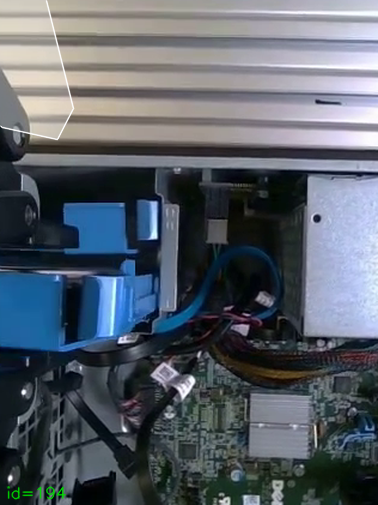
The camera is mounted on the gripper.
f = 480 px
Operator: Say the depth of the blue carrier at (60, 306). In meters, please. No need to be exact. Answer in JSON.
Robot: {"result_m": 0.13}
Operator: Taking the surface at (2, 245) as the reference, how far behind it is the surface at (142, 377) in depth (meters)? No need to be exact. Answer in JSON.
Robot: {"result_m": 0.23}
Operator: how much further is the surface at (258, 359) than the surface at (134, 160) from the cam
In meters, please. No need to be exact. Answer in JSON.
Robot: {"result_m": 0.08}
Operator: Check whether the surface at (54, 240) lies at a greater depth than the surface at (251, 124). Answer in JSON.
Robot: {"result": false}
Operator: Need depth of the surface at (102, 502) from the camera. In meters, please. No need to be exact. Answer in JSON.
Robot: {"result_m": 0.15}
